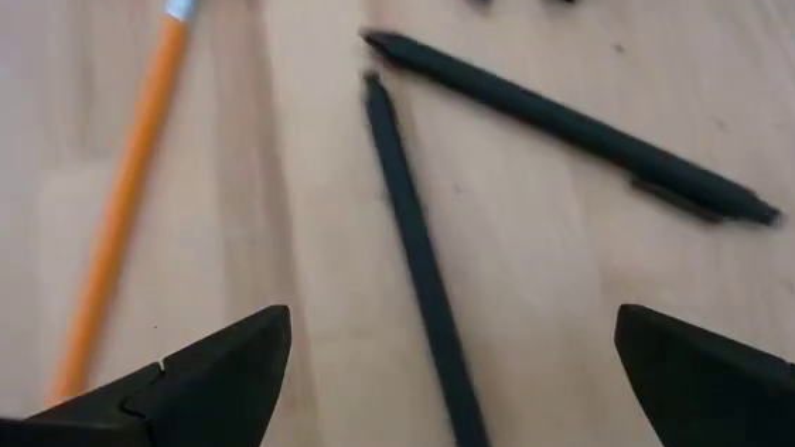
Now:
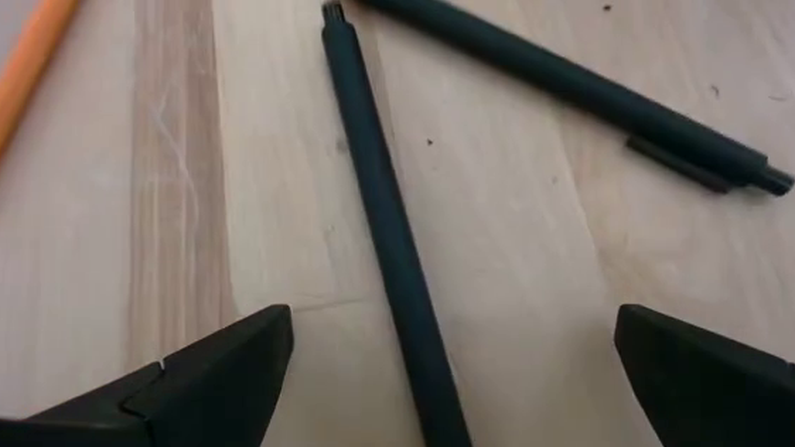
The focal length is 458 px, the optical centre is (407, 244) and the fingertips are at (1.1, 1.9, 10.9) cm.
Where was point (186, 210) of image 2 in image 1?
[266, 255]
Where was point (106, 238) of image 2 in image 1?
[210, 280]
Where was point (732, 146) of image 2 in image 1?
[723, 183]
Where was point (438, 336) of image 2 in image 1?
[459, 345]
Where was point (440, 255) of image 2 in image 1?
[467, 285]
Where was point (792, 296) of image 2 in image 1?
[781, 317]
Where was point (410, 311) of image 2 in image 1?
[438, 327]
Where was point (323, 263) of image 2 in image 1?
[372, 295]
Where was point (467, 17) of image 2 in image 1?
[487, 76]
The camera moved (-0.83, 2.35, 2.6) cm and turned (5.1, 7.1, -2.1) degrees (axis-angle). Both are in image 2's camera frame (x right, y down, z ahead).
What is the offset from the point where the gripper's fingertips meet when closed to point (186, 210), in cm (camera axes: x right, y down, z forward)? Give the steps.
Same point in image 1: (266, 255)
Lens distortion: small
With the camera's turn undone = (266, 255) rotated by (-5.1, -7.1, 2.1) degrees = (199, 291)
Parallax in y = 291 − 210 = 81 px
Pixels from centre = 291 − 244 = 47 px
Depth = (focal length × move down − pixels from centre × move ahead) ÷ parallax = (458 × 2.35 − 47 × 2.6) ÷ 81 = (1076.3 − 122.2) ÷ 81 = 954.1 ÷ 81 = 11.8 cm
Right of the camera = (x − centre x) × depth ÷ focal length = (186 − 407) × 11.8 ÷ 458 = -5.7 cm
Down from the camera = (y − centre y) × depth ÷ focal length = (210 − 244) × 11.8 ÷ 458 = -0.9 cm
Offset = (right, down, depth) − fingertips = (-5.7, -0.9, 11.8) − (1.1, 1.9, 10.9) = (-6.8, -2.8, 0.9) cm
If I closed now, would that point be between the fingertips? no
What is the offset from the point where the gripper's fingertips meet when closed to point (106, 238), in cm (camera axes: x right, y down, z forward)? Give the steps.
Same point in image 1: (210, 280)
Lens distortion: small
With the camera's turn undone = (210, 280) rotated by (-5.1, -7.1, 2.1) degrees = (134, 316)
Parallax in y = 316 − 238 = 78 px
Pixels from centre = 316 − 244 = 72 px
Depth = (focal length × move down − pixels from centre × move ahead) ÷ parallax = (458 × 2.35 − 72 × 2.6) ÷ 78 = (1076.3 − 187.2) ÷ 78 = 889.1 ÷ 78 = 11.4 cm
Right of the camera = (x − centre x) × depth ÷ focal length = (106 − 407) × 11.4 ÷ 458 = -7.5 cm
Down from the camera = (y − centre y) × depth ÷ focal length = (238 − 244) × 11.4 ÷ 458 = -0.1 cm
Offset = (right, down, depth) − fingertips = (-7.5, -0.1, 11.4) − (1.1, 1.9, 10.9) = (-8.6, -2.0, 0.5) cm
If I closed now, would that point be between the fingertips? no
